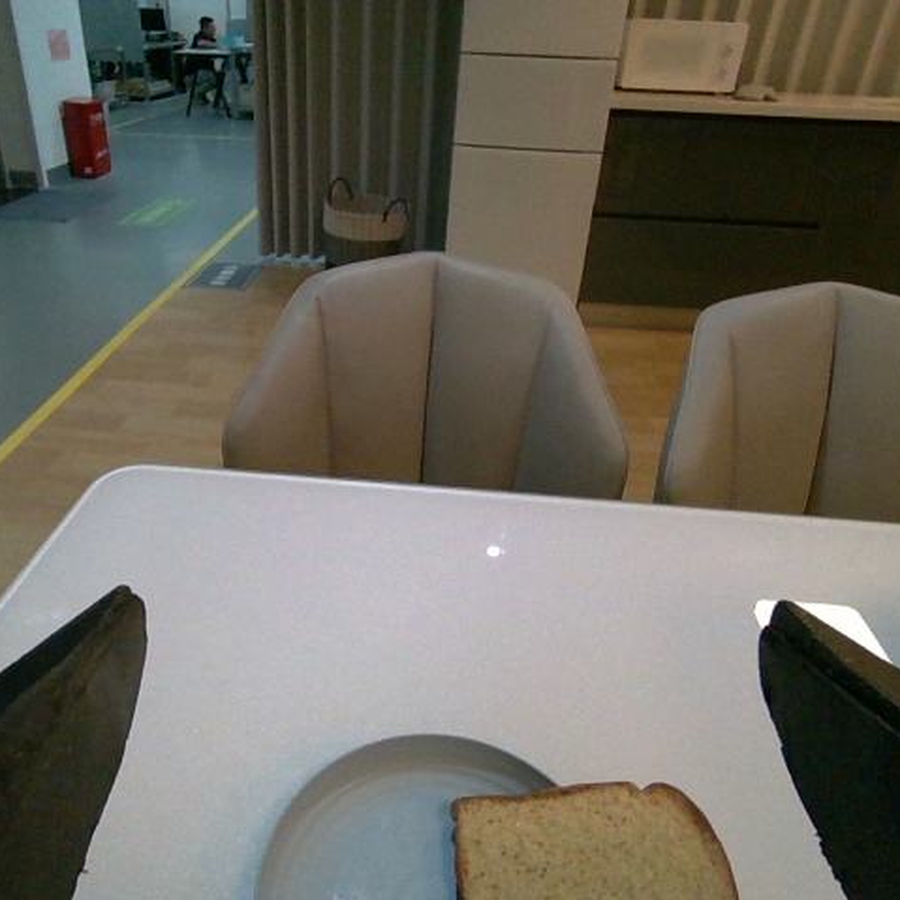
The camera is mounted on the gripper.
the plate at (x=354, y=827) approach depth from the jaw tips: 20 cm
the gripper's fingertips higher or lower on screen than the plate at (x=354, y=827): higher
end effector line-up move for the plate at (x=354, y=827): left 2 cm, then down 35 cm
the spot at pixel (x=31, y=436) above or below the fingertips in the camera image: above
